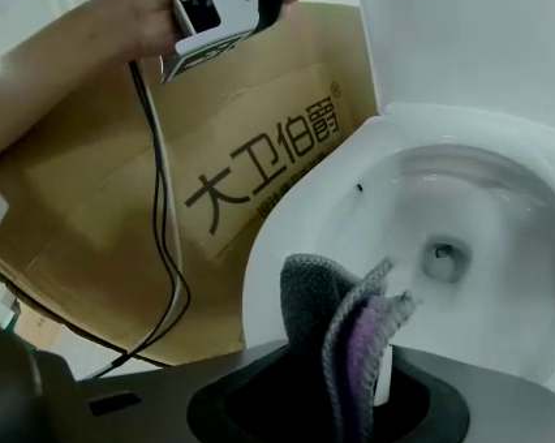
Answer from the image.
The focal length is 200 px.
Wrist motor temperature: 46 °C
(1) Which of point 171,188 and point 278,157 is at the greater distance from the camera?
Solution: Point 278,157.
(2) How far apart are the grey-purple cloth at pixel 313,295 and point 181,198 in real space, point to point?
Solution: 23.9 cm.
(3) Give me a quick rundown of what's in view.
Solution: The gripper is holding a folded grey and purple cloth over an open white toilet. Behind it on the left is a big sheet of brown cardboard with Chinese characters printed on it. A hand at the top left is holding a white and black device, and cables hang down in front of the cardboard.
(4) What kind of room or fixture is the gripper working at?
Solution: A bathroom, over a toilet
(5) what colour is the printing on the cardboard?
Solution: Black or very dark
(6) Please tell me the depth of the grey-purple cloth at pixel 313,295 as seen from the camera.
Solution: 8.4 cm.
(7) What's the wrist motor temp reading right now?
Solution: The wrist motor is reading 46 °C.
